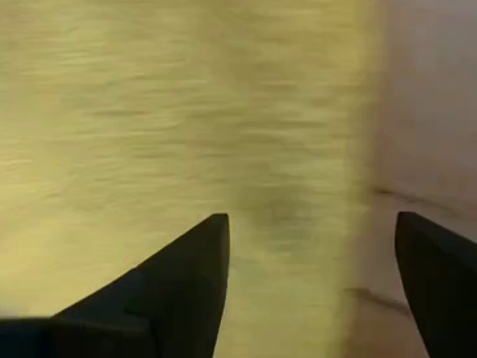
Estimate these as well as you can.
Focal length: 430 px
Q: What is the Euclidean distance from the gripper fingertips to the yellow towel at pixel column 140, row 50 in cm? Number only.
A: 8.1
